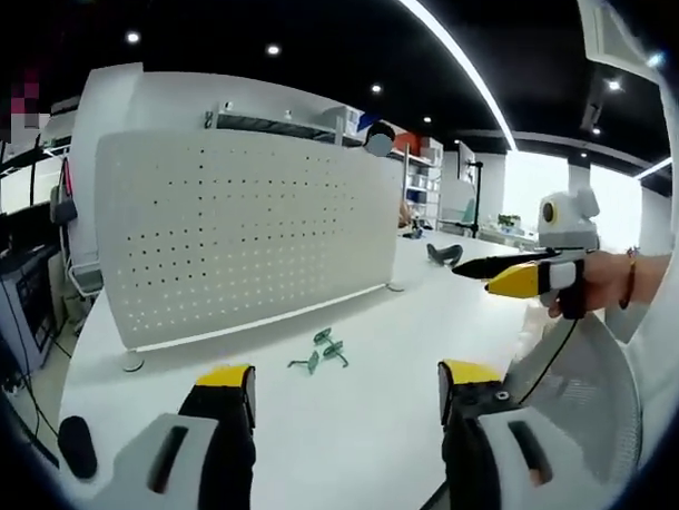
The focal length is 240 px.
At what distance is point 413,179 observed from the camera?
167.88 inches

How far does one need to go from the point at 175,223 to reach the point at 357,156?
1.353ft

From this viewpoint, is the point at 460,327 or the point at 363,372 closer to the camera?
the point at 363,372

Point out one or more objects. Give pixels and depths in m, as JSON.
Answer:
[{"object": "green hooks", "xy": [332, 350], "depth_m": 0.381}, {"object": "white table", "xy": [350, 428], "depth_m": 0.231}, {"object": "white perforated mounting plate", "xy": [243, 234], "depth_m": 0.391}]

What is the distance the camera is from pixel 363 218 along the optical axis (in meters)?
0.579

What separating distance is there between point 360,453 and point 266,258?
0.361 meters

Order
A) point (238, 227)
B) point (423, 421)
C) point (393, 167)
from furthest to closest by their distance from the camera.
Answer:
point (393, 167) → point (238, 227) → point (423, 421)

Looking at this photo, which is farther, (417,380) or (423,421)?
(417,380)

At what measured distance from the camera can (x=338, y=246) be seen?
1.799ft

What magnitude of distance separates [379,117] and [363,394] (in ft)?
15.278

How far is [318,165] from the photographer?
1.504ft

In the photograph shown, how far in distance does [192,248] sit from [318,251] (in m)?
0.267

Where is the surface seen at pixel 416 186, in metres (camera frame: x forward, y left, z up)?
(4.324, -1.517, 1.349)

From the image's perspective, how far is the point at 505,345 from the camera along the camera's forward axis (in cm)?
38.0

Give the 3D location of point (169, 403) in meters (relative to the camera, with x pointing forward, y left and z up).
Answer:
(0.210, 0.235, -0.203)

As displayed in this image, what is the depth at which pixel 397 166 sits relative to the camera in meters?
0.624

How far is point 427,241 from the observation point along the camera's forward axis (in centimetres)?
150.8

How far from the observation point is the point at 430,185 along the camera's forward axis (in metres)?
4.509
